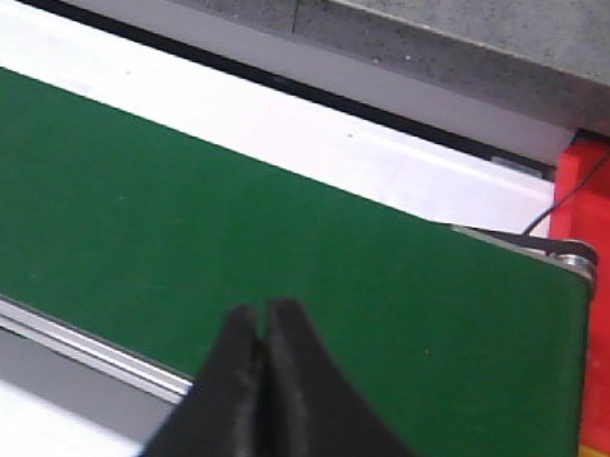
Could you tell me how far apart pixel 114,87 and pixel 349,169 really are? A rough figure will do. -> approx. 19 cm
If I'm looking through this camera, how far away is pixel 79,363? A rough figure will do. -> approx. 35 cm
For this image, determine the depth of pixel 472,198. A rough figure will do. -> approx. 55 cm
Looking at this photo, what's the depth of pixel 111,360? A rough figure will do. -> approx. 33 cm
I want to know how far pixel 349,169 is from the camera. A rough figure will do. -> approx. 55 cm
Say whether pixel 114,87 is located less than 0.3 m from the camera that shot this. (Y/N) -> N
